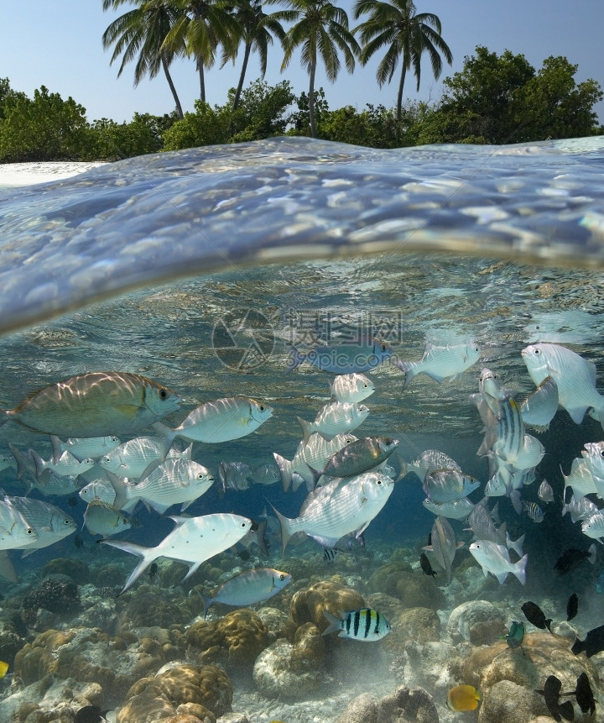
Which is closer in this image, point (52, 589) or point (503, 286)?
point (503, 286)

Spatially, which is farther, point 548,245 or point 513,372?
point 513,372

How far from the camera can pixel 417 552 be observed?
24050 mm

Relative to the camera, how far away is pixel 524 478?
10374mm

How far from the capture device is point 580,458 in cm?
629

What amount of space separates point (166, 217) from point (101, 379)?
2301 mm

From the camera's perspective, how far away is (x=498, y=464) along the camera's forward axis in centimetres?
725

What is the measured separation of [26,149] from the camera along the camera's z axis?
25025 mm

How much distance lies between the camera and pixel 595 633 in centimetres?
641

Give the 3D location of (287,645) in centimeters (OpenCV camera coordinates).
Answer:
(-28, 536, 1103)

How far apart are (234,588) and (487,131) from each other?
3657cm

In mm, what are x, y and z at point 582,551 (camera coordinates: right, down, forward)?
(3395, 2289, 6967)

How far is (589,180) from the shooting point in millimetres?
6009

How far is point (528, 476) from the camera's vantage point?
423 inches

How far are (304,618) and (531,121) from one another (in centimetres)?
3469

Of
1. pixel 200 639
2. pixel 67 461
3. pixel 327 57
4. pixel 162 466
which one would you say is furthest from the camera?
pixel 327 57

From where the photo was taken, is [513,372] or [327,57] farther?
[327,57]

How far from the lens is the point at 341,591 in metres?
11.6

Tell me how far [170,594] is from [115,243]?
13992 mm

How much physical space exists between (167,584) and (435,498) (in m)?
14.4

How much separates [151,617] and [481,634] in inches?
297

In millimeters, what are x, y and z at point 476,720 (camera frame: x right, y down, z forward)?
(2710, 5580, 9080)

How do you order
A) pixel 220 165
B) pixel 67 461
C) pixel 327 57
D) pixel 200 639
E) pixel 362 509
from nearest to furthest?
pixel 362 509
pixel 220 165
pixel 67 461
pixel 200 639
pixel 327 57
